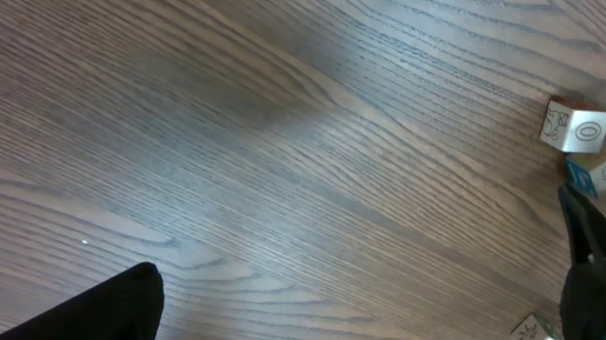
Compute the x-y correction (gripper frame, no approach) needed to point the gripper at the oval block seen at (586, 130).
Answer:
right by 16.0 centimeters / down by 3.1 centimeters
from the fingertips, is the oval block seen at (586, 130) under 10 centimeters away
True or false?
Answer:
false
